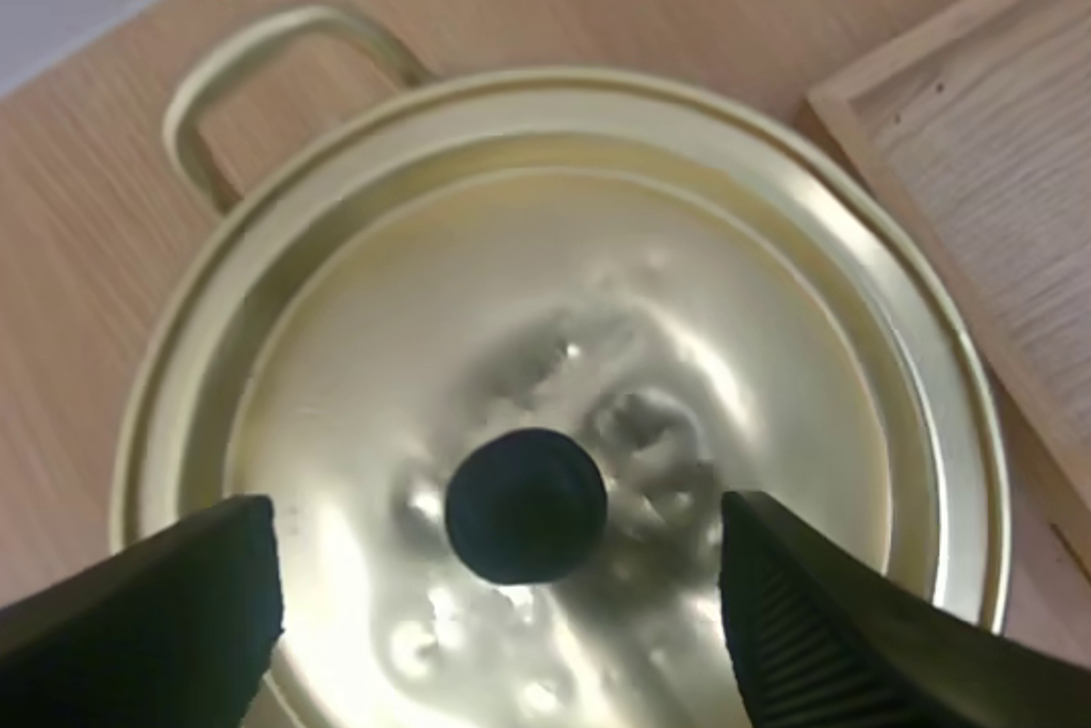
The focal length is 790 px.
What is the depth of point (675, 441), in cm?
14.9
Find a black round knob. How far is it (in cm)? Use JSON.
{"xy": [524, 496], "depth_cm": 12.5}
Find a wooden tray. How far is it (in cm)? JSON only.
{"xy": [1033, 132], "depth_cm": 21.6}
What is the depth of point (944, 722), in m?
0.056
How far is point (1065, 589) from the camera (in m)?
0.208
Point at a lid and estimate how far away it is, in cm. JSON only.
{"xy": [611, 259], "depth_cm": 15.9}
